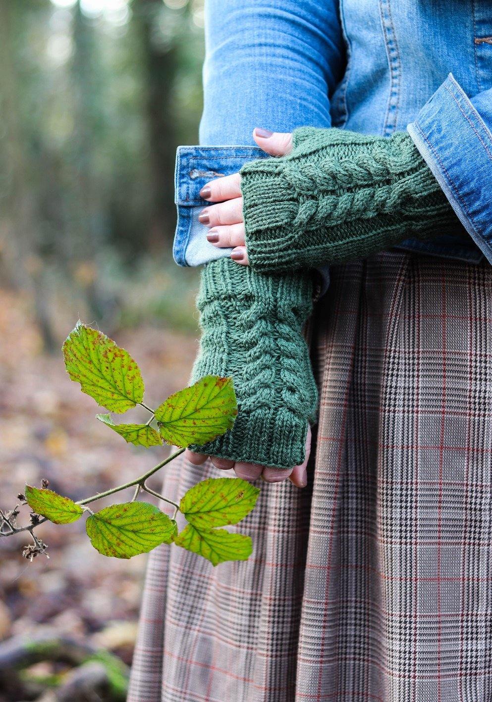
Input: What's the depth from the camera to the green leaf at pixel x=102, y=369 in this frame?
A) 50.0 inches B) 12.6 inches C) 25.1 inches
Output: C)
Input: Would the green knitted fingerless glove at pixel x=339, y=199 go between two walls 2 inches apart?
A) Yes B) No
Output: B)
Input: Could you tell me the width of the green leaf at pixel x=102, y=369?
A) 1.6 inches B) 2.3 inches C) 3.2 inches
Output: A)
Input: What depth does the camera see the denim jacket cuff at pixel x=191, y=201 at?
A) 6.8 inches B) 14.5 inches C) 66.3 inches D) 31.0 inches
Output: D)
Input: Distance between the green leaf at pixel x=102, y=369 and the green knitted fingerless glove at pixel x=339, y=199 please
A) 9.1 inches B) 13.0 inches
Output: A)
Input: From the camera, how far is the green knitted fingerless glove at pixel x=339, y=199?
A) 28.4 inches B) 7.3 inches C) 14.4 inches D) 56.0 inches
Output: A)
